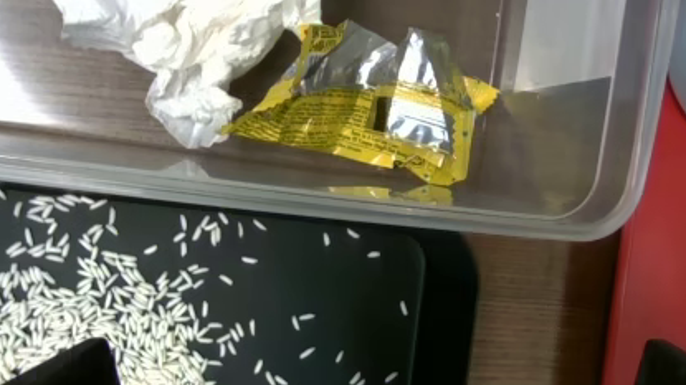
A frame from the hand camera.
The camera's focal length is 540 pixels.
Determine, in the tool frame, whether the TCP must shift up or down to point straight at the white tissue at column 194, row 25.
up
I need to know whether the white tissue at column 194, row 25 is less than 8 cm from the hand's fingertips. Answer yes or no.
no
